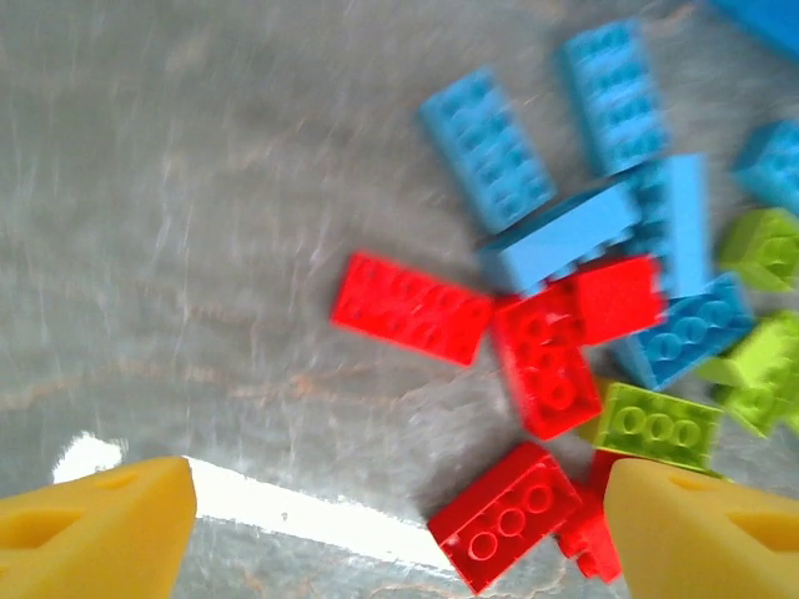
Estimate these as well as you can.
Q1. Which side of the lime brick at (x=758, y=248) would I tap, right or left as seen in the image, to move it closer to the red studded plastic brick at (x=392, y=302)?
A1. Right

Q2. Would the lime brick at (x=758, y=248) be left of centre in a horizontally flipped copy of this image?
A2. Yes

